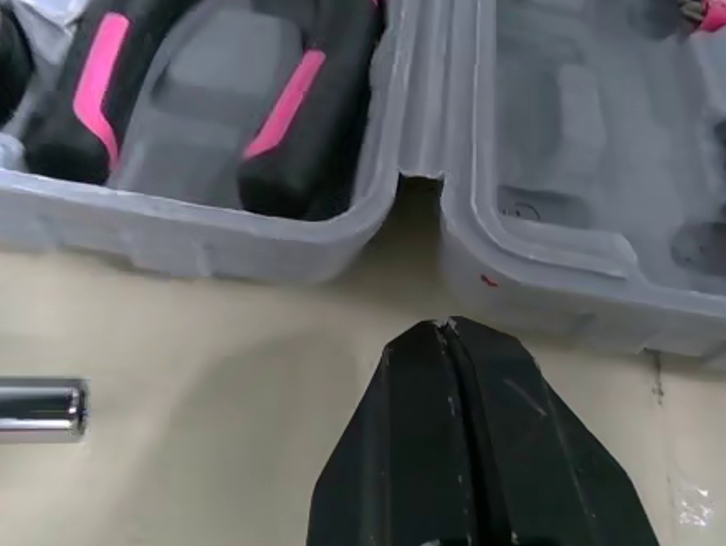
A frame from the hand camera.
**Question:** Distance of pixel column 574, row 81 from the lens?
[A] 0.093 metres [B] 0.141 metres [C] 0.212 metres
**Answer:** B

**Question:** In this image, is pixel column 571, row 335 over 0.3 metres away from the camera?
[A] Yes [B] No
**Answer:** B

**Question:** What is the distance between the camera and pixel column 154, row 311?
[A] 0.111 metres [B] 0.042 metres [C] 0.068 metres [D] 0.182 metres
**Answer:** A

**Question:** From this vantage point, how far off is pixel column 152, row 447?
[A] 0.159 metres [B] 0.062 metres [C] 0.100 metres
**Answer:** C

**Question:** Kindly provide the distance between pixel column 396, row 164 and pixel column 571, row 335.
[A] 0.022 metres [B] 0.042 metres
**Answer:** B

